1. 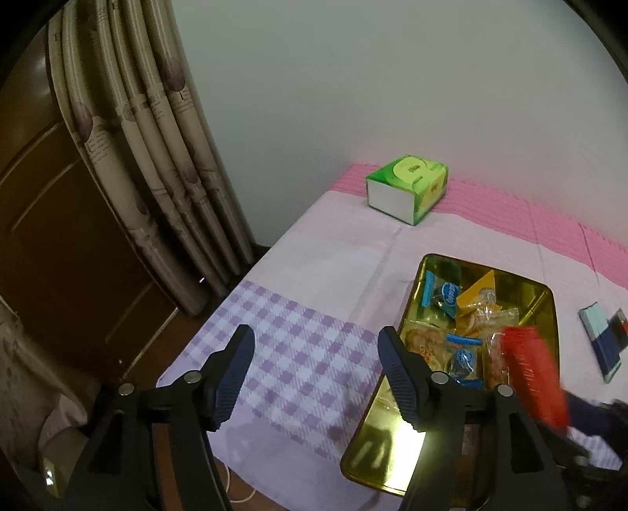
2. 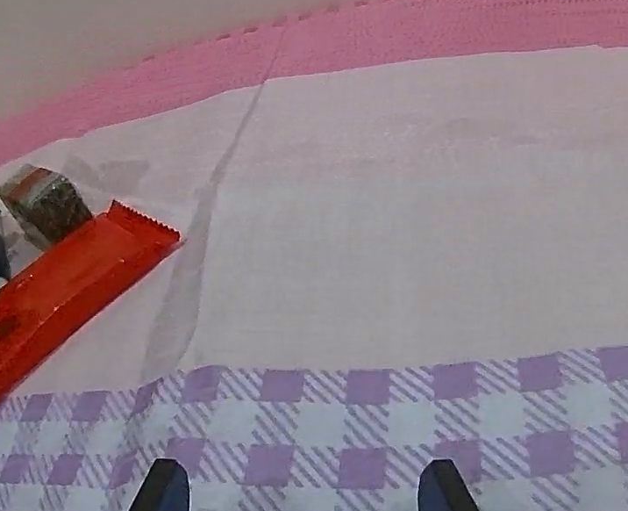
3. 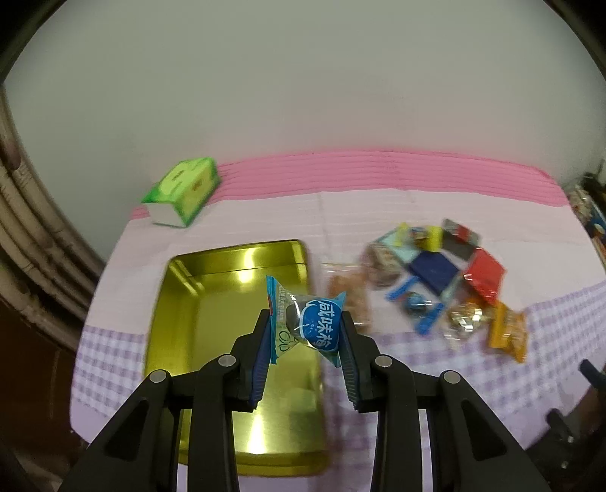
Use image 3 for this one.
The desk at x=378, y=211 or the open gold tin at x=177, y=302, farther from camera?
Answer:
desk
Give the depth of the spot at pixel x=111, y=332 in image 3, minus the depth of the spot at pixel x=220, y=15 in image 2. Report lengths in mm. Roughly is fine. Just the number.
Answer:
-221
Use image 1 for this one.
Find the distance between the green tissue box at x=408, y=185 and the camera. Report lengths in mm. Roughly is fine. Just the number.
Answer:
327
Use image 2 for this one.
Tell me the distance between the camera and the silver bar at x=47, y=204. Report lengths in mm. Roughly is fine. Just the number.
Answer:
244
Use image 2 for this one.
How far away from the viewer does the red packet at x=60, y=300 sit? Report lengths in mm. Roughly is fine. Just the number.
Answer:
208
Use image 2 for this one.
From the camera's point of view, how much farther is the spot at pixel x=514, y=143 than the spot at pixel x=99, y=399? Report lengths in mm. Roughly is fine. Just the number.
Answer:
63
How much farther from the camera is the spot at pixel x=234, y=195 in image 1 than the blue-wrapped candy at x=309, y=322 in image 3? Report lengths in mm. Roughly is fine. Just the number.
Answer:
794
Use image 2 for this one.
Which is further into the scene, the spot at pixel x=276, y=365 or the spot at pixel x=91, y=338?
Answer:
spot at pixel x=91, y=338
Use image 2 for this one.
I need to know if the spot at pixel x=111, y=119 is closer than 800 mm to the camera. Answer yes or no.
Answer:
Yes
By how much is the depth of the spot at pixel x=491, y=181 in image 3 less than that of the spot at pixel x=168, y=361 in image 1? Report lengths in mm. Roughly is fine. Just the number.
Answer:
457
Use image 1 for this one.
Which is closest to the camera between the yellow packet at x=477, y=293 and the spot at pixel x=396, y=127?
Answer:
yellow packet at x=477, y=293
